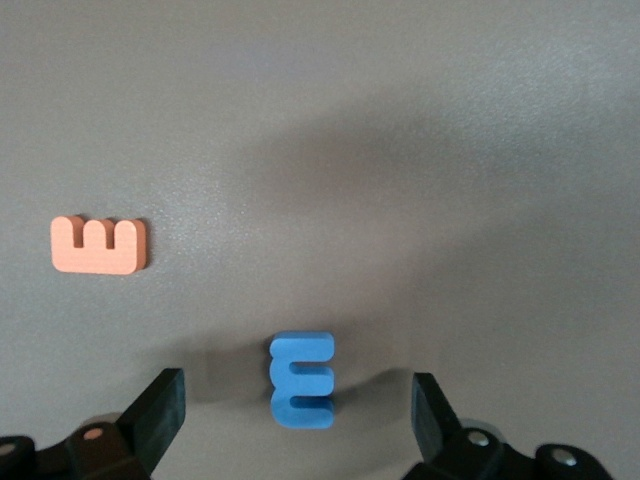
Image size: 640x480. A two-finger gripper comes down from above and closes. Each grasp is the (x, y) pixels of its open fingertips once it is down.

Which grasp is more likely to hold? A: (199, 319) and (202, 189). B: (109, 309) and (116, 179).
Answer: B

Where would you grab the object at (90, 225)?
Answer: [[101, 186], [106, 298]]

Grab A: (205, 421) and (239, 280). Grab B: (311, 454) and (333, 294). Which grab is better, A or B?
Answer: B

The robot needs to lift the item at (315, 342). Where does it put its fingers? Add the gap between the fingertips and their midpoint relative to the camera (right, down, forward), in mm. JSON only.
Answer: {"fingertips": [[244, 374], [361, 375]], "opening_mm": 46, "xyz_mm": [-8, 52, 153]}

